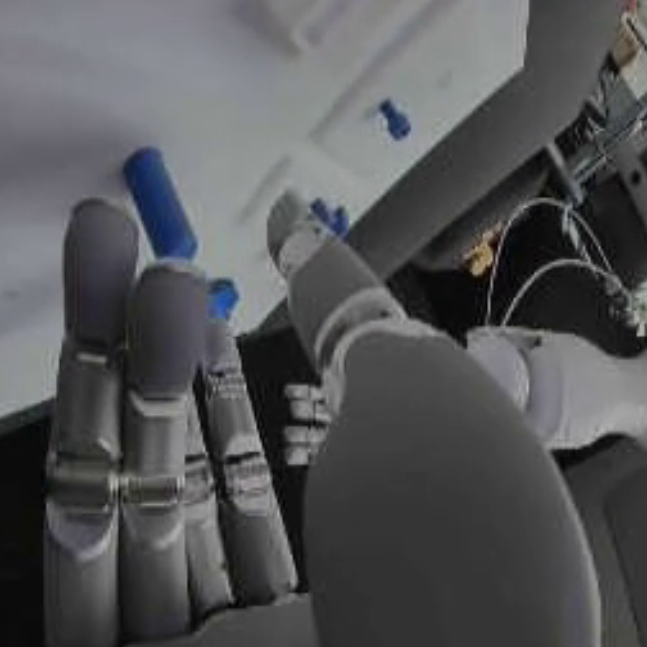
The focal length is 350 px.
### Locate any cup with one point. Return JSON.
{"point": null}

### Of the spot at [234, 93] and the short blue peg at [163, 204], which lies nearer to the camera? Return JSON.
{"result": "short blue peg at [163, 204]"}

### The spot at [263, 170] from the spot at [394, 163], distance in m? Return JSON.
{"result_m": 0.145}

